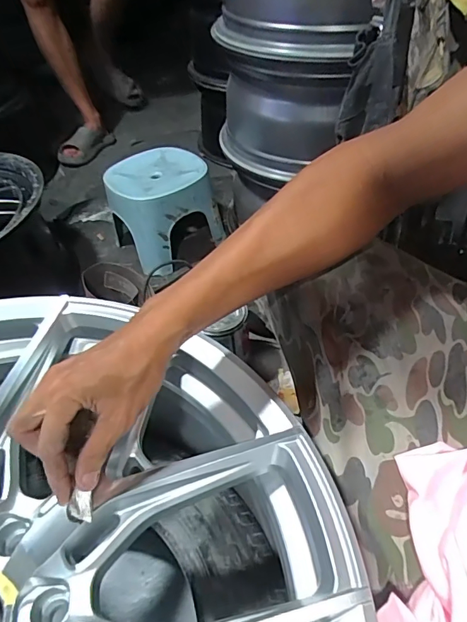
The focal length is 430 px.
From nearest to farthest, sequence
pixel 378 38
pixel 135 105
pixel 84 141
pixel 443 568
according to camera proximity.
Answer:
pixel 443 568 → pixel 378 38 → pixel 84 141 → pixel 135 105

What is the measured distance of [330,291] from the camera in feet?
1.29

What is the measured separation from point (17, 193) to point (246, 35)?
1.997 ft

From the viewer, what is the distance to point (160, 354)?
34.4 cm

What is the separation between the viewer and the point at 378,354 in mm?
381

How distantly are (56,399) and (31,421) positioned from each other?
4.4cm

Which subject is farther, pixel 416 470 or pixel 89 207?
pixel 89 207

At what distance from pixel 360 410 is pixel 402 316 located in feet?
0.30

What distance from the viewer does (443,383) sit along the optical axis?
0.37m

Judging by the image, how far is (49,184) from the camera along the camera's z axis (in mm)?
1449

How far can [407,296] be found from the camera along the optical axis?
0.38m

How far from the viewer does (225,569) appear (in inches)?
18.34

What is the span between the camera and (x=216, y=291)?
344 mm

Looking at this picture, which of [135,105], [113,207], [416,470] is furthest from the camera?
[135,105]

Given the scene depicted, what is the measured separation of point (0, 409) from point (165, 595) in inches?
13.82

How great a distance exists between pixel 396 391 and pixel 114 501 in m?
0.25

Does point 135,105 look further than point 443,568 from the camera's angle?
Yes

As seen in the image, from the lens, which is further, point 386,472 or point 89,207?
point 89,207

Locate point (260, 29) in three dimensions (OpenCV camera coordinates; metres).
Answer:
(0.046, -0.479, 0.735)

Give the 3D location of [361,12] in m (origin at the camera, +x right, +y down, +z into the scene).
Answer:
(0.196, -0.454, 0.659)

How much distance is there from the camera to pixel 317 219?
1.138ft

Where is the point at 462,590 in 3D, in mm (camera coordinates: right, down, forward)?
(148, 181, 281)

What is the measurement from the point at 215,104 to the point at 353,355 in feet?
3.74
